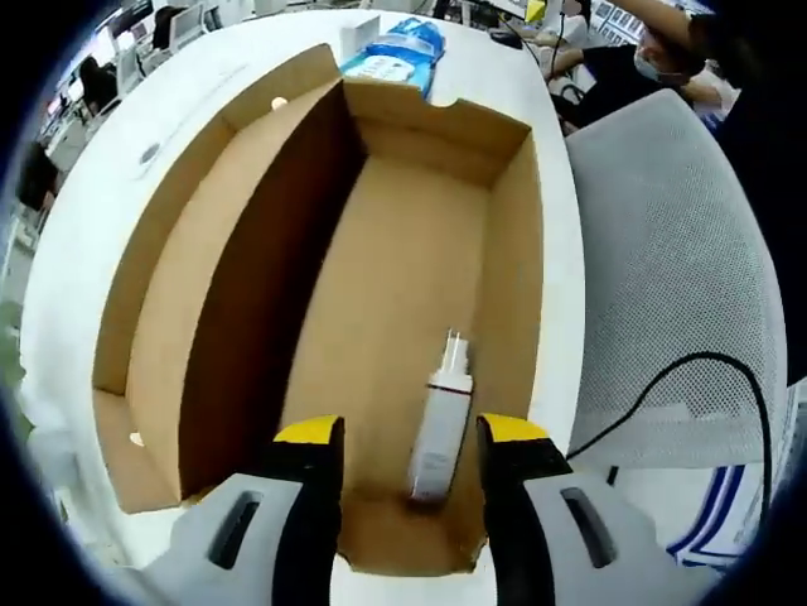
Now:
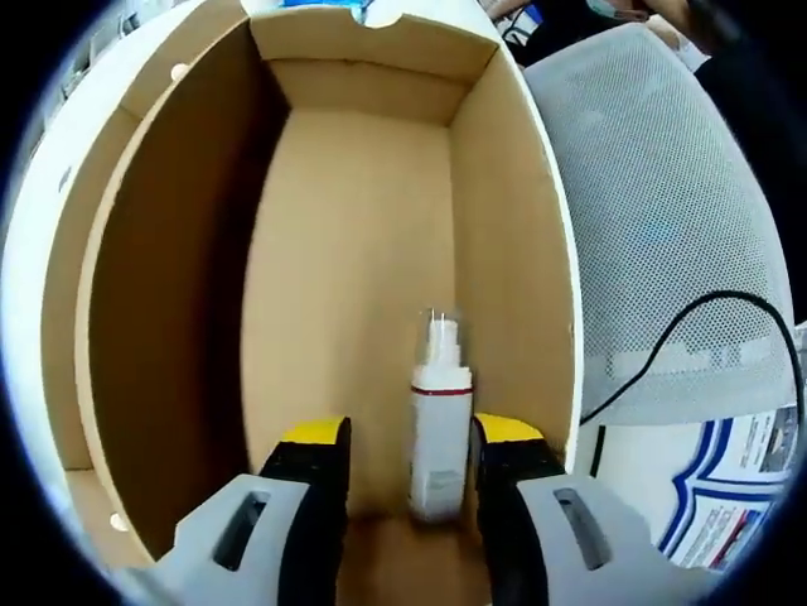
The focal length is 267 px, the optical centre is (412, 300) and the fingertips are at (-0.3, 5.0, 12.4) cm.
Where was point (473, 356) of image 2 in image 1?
[475, 370]
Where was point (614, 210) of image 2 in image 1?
[632, 266]
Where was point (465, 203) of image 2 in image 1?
[492, 253]
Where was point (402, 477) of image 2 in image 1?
[406, 460]
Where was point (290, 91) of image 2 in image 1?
[369, 142]
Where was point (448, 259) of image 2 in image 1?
[471, 294]
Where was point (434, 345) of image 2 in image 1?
[448, 356]
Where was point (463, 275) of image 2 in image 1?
[479, 308]
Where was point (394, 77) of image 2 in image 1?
[448, 146]
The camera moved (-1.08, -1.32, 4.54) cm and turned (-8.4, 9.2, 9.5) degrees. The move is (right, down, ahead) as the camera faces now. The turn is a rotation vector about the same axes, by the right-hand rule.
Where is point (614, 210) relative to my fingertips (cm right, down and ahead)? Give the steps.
Same point in image 1: (632, 266)
Lens distortion: noticeable, but triangulation still works here
Corrected for the turn = (632, 266) rotated by (8.4, -9.2, -9.5) degrees = (564, 201)
Shift in x = 564 − 614 = -50 px
Pixels from centre = 564 − 412 = 152 px
Depth = (focal length × move right − pixels from centre × move ahead) ÷ shift = (267 × (-1.08) − 152 × 4.54) ÷ (-50) = (-288.36 − 690.08) ÷ (-50) = -978.44 ÷ (-50) = 19.6 cm
Right of the camera ≈ 20.0 cm
Down from the camera ≈ -8.9 cm
Offset = (right, down, depth) − fingertips = (20.0, -8.9, 19.6) − (-0.3, 5.0, 12.4) = (20.3, -13.9, 7.2) cm
If I closed now, would that point be between the fingertips? no
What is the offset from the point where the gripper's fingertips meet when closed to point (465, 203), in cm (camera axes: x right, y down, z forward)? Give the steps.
Same point in image 1: (492, 253)
Lens distortion: small
Corrected for the turn = (492, 253) rotated by (8.4, -9.2, -9.5) degrees = (437, 204)
Shift in x = 437 − 465 = -28 px
Pixels from centre = 437 − 412 = 25 px
Depth = (focal length × move right − pixels from centre × move ahead) ÷ shift = (267 × (-1.08) − 25 × 4.54) ÷ (-28) = (-288.36 − 113.5) ÷ (-28) = -401.86 ÷ (-28) = 14.4 cm
Right of the camera ≈ 3.1 cm
Down from the camera ≈ -5.5 cm
Offset = (right, down, depth) − fingertips = (3.1, -5.5, 14.4) − (-0.3, 5.0, 12.4) = (3.4, -10.5, 2.0) cm
If I closed now, would that point be between the fingertips? no
